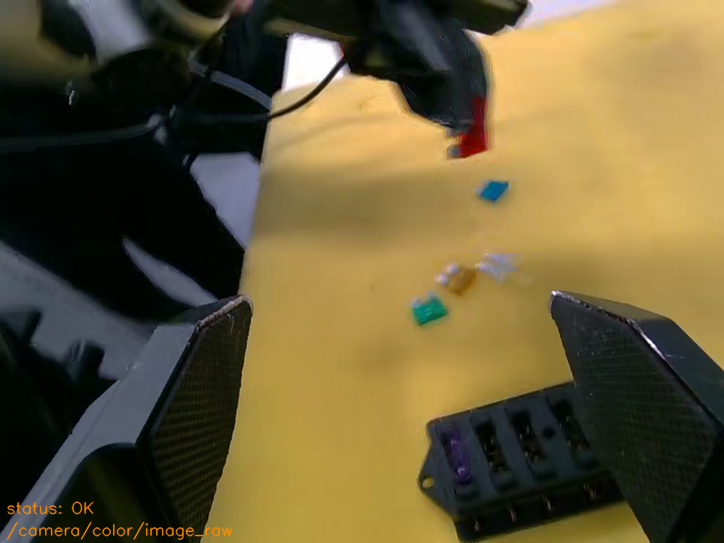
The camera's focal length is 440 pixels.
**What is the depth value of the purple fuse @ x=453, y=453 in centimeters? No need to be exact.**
~18cm

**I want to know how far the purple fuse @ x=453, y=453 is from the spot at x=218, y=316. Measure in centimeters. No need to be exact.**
~13cm

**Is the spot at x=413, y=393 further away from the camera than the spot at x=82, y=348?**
nope

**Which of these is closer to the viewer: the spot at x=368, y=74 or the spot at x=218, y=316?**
the spot at x=218, y=316

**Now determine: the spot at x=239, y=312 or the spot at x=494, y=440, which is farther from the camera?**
the spot at x=494, y=440

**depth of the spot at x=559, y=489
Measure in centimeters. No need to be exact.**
~17cm

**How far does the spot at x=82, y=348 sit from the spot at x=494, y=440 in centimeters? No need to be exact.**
~67cm

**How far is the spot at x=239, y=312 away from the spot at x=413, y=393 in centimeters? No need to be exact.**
~15cm

